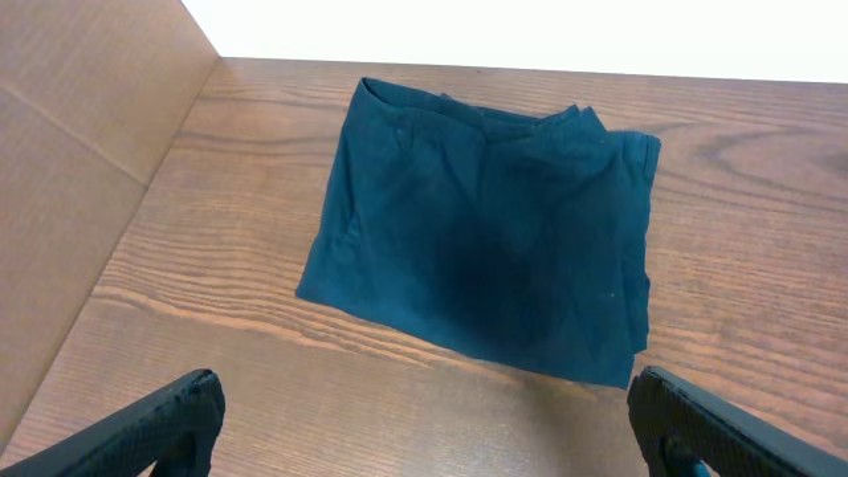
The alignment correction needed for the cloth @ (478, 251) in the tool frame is 4.5 cm to the right and 10.3 cm down.
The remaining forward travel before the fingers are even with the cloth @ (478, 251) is 26.3 cm.
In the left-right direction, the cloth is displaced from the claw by 4.5 cm to the right.
